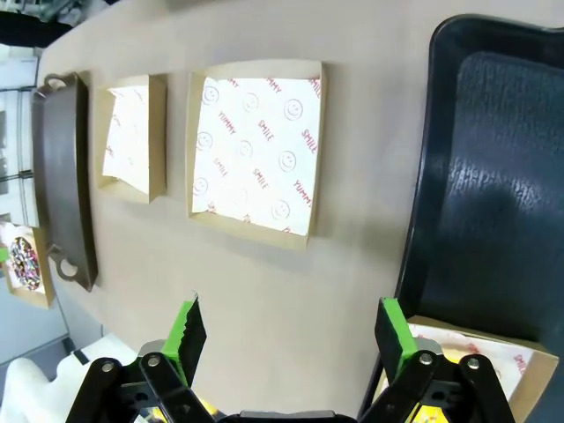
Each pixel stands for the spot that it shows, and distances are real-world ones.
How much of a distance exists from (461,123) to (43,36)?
278.9cm

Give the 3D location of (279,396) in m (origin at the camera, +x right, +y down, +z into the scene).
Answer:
(-0.003, 0.215, 0.345)

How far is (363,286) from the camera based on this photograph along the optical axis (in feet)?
0.856

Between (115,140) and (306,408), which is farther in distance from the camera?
(115,140)

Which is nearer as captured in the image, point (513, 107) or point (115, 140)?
point (513, 107)

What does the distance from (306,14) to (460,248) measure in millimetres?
223

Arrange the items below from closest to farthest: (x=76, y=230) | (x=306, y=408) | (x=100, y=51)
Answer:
(x=306, y=408) < (x=100, y=51) < (x=76, y=230)

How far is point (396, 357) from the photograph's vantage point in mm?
100

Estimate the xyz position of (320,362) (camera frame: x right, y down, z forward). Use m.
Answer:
(0.039, 0.147, 0.302)

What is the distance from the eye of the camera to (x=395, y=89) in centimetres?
21.2

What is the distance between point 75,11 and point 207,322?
2.980 metres

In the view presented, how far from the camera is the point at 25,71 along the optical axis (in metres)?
2.445

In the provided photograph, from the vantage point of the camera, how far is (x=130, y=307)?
0.476 m

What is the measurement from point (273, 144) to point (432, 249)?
0.516 ft

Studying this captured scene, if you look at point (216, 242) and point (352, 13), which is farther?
point (216, 242)

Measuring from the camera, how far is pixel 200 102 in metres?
0.287

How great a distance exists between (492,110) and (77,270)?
0.703 metres

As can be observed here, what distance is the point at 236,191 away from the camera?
0.304 meters

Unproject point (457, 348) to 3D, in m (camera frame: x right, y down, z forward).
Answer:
(0.126, 0.094, 0.193)

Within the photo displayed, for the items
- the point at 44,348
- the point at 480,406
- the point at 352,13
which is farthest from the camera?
the point at 44,348

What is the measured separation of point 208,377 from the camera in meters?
0.409

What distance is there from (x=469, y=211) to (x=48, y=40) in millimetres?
2856

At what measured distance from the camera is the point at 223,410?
1.362 ft
